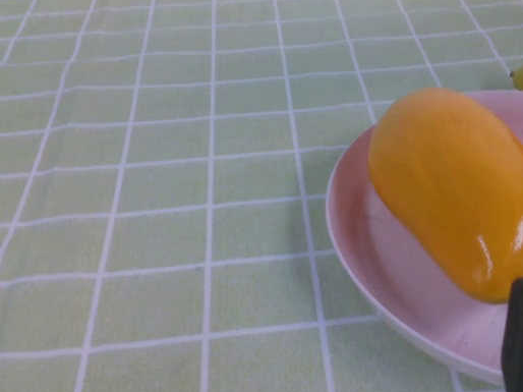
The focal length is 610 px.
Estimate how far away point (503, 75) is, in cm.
39.5
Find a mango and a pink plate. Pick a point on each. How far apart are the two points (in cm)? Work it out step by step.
Mango: at (453, 174), depth ≈ 24.3 cm
Pink plate: at (455, 328), depth ≈ 25.1 cm
Gap across the image ≈ 6.3 cm
Depth gap = 25.1 - 24.3 = 0.8 cm
Total distance = sqrt(gap across the image^2 + depth gap^2) = sqrt(6.3^2 + 0.8^2) = 6.4 cm
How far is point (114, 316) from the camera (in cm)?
26.4
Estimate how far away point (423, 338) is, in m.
0.229
